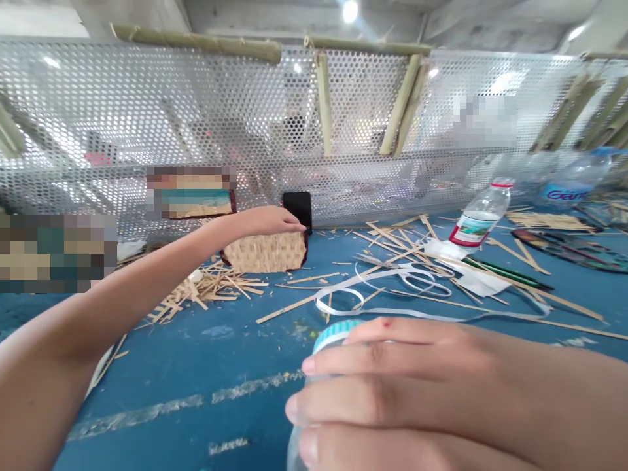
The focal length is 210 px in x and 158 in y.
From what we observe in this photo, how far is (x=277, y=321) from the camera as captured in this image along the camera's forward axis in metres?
0.335

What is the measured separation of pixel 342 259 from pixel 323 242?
105mm

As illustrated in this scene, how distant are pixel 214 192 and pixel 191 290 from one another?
0.288 metres

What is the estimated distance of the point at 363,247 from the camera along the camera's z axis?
0.542 meters

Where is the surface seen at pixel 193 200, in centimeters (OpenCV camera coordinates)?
(-27.6, -10.7, 45.6)

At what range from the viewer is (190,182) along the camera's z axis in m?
0.457

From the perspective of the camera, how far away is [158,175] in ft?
1.415

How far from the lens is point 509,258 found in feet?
1.647

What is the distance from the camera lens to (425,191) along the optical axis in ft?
2.898

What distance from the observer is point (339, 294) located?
1.298ft

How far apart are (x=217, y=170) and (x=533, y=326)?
2.312 ft

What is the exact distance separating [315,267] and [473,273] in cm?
31.5

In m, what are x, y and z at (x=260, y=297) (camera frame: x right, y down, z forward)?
(-0.102, 0.156, 0.384)

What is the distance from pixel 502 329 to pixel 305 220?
472 millimetres

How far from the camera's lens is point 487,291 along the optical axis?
15.69 inches

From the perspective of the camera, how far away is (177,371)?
259 millimetres

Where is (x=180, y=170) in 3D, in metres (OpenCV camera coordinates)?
(-0.301, -0.193, 0.450)

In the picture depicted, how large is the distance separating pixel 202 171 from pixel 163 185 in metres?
0.093
